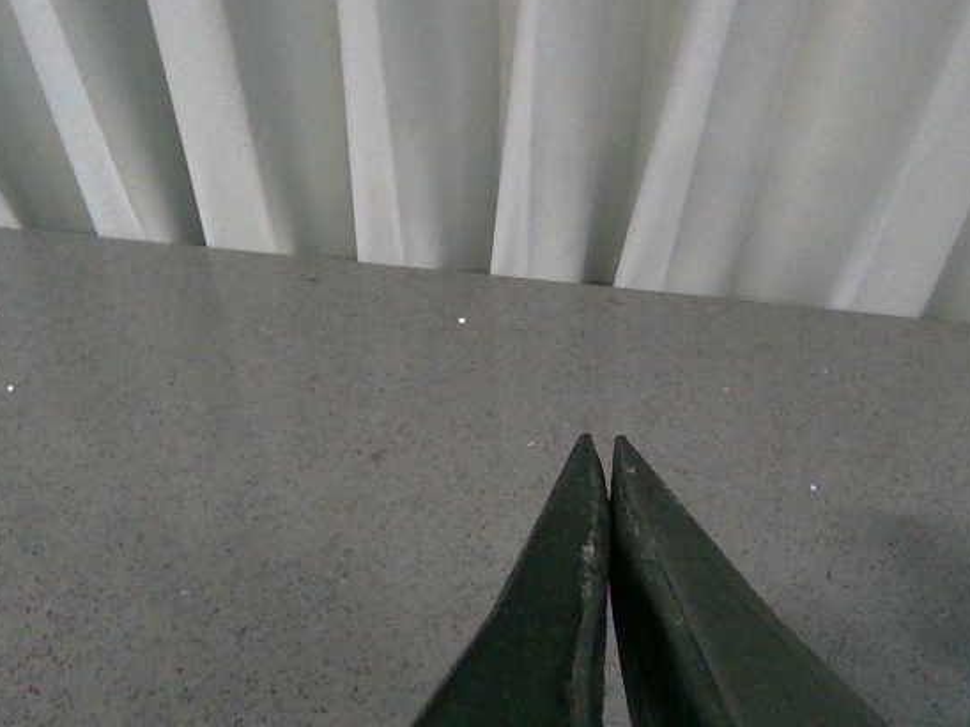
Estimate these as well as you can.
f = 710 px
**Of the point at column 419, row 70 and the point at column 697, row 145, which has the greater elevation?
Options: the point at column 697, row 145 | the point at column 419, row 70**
the point at column 419, row 70

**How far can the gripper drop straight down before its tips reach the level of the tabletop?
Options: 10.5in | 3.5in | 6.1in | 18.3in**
10.5in

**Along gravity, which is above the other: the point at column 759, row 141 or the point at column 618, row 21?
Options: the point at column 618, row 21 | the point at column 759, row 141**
the point at column 618, row 21

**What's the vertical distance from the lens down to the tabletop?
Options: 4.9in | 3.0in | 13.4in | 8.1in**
13.4in

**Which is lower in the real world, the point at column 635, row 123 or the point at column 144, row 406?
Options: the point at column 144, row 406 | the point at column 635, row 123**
the point at column 144, row 406

